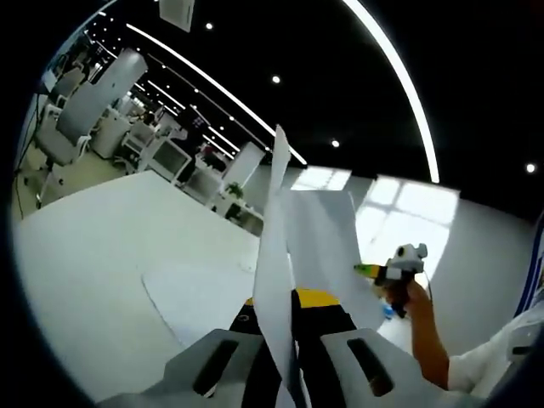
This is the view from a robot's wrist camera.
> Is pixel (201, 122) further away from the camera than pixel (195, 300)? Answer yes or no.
Yes
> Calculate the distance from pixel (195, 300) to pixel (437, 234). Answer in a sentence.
They're about 2.87 meters apart.
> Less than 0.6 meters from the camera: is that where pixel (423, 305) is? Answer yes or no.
Yes
